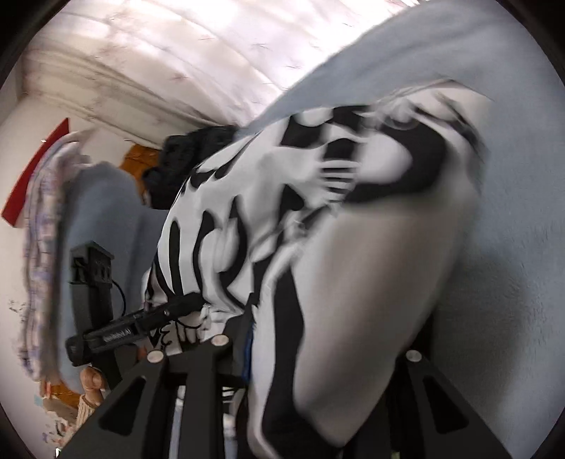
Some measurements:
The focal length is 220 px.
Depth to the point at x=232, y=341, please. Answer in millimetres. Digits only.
82
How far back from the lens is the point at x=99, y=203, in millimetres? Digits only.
374
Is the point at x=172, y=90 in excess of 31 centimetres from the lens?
yes
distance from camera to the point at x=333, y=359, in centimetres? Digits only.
5.5
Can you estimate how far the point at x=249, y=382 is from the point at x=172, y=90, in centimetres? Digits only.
103.8
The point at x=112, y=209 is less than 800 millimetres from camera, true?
yes
